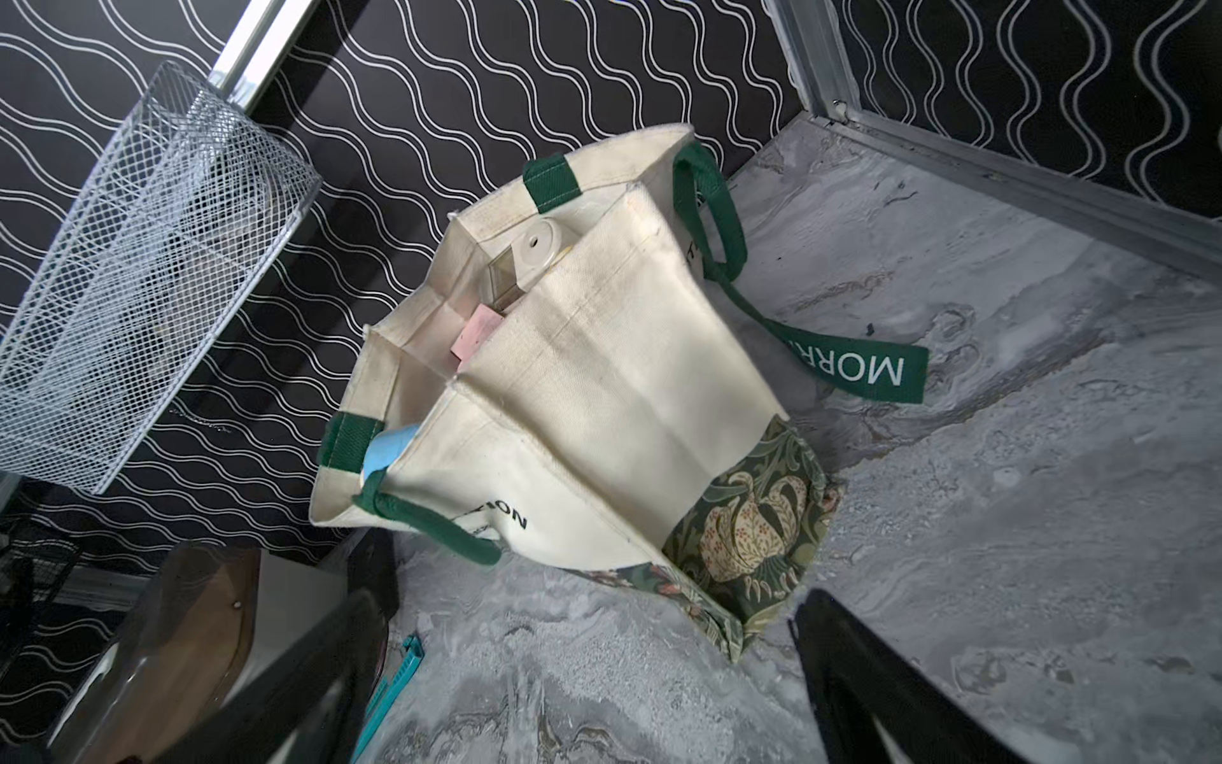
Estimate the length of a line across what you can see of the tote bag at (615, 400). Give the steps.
Real span ≈ 33.6 cm
Endpoints: (428, 275), (822, 538)
Span in the image = √((822 - 428)² + (538 - 275)²) = 474 px
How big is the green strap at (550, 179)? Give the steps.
Real span ≈ 3.7 cm
Endpoints: (528, 191), (571, 170)
Span in the image = √((571 - 528)² + (191 - 170)²) = 48 px
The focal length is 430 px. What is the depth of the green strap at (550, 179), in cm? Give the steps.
Distance = focal length · real span / span in the image = 430 · 3.7 / 48 = 33.1 cm
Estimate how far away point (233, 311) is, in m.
0.37
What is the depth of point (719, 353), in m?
0.23
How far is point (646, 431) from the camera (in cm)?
22.3
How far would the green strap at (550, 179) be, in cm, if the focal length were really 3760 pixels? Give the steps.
Distance = focal length · real span / span in the image = 3760 · 3.7 / 48 = 289.8 cm
